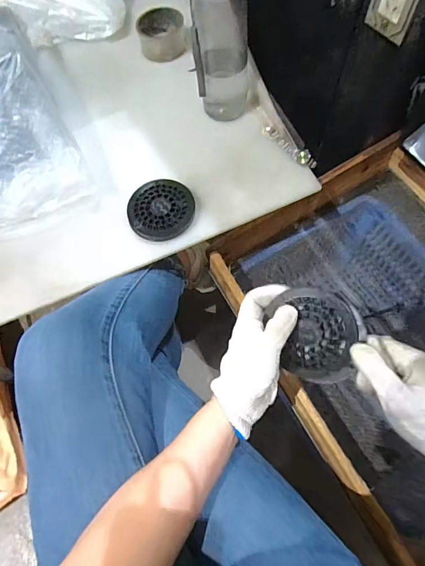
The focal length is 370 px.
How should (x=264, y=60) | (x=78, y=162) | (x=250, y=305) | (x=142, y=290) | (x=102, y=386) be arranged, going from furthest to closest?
(x=264, y=60) → (x=78, y=162) → (x=142, y=290) → (x=250, y=305) → (x=102, y=386)

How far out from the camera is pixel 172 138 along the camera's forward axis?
0.599m

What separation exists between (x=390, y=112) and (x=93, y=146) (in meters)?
0.493

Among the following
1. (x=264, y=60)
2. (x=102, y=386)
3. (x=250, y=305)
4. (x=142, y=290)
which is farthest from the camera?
(x=264, y=60)

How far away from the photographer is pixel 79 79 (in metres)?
0.653

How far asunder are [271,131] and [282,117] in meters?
0.027

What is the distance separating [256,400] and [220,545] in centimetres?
14.7

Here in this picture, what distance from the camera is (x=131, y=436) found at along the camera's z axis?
1.179 ft

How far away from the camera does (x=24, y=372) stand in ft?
1.111

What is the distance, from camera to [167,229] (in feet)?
1.701

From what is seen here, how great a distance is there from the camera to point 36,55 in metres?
0.672

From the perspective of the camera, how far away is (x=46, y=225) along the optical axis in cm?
53.7

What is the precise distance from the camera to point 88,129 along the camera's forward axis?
595 mm

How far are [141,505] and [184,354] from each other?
54.2 centimetres

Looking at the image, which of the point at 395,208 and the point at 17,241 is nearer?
the point at 17,241

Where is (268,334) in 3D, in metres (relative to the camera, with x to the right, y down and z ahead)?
(0.059, 0.054, 0.385)

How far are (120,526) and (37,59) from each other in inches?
29.55

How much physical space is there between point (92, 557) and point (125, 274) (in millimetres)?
314

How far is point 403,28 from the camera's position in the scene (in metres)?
0.483

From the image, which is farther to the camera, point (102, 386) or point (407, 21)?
point (407, 21)

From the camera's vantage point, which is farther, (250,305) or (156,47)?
(156,47)

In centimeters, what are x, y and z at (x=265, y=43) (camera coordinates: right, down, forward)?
(10.9, -49.2, 74.2)

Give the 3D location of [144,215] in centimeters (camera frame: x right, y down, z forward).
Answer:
(-9.7, -9.7, 52.6)
